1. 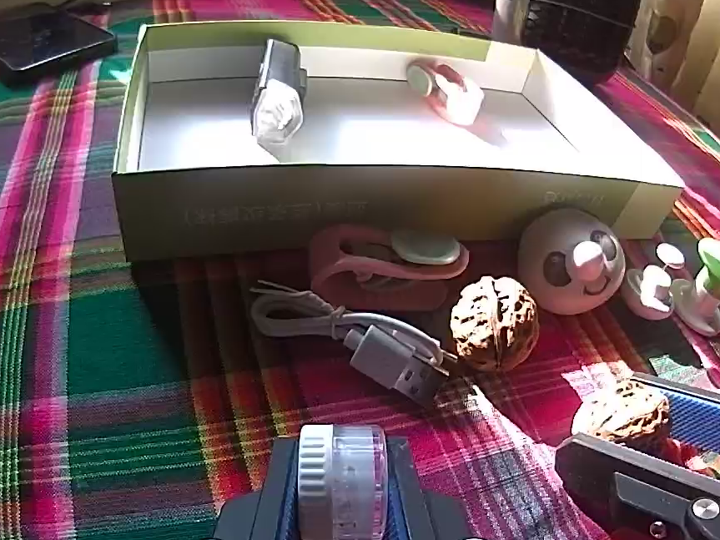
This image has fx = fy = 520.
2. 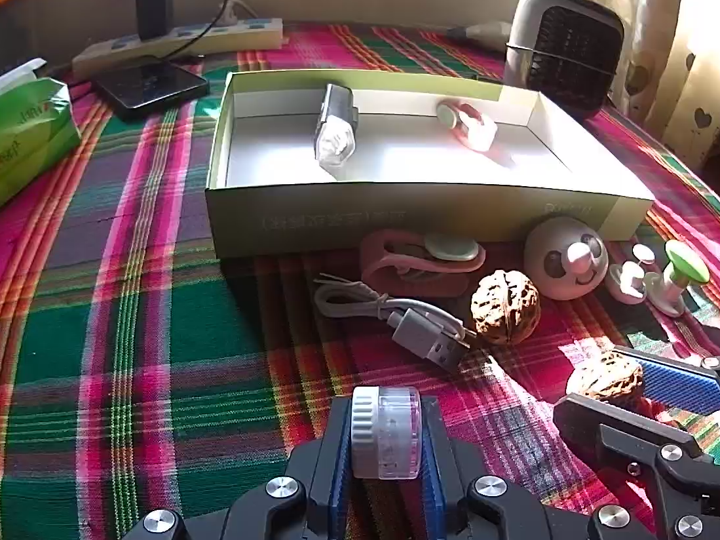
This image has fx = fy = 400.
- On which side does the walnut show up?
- right
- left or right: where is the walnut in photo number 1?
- right
